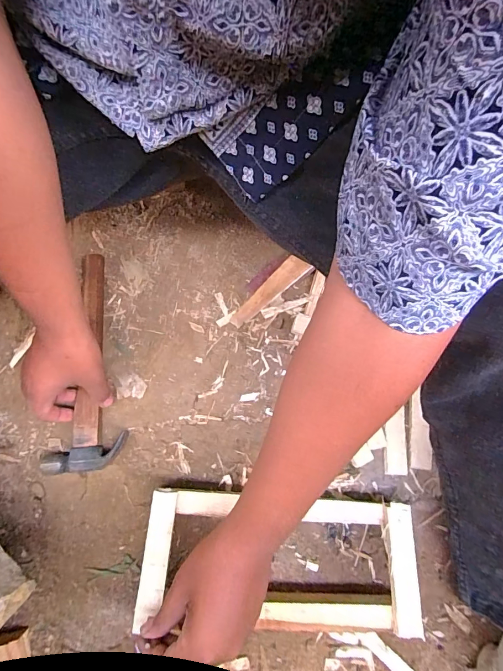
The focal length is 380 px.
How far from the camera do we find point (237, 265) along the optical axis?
0.56 meters

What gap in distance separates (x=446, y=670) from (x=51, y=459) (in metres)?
0.52

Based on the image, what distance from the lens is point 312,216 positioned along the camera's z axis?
303mm

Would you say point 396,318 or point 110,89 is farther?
point 110,89

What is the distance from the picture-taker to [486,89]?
142mm

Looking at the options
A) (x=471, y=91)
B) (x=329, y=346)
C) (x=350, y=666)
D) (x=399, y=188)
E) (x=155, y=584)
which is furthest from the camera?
(x=350, y=666)

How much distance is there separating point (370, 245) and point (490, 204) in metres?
0.06

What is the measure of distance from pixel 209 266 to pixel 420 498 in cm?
41.8

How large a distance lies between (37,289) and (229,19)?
24.8 centimetres

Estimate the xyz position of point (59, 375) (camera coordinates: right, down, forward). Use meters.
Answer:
(-0.197, 0.041, 0.390)

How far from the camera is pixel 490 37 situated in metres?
0.14

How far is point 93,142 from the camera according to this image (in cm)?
33.3

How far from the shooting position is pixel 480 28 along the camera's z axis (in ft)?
0.44

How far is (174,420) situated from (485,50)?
44.6 cm

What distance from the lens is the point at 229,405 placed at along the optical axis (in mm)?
497

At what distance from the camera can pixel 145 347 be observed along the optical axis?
509 millimetres

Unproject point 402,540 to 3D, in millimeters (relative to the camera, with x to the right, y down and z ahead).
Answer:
(164, 223, 410)

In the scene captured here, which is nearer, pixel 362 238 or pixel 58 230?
pixel 362 238

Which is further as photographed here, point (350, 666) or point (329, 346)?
point (350, 666)

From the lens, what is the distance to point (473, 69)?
0.467ft

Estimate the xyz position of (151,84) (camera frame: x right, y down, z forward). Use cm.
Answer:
(-6.2, -15.6, 23.4)

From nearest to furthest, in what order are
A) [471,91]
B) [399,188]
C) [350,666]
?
[471,91] → [399,188] → [350,666]

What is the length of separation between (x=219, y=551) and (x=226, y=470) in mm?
151
